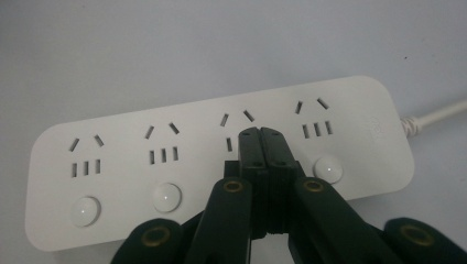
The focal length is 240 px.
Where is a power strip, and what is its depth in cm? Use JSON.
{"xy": [127, 167], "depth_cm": 12.6}
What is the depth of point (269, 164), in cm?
7.6
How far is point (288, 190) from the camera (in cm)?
7.5
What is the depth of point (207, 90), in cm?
17.0
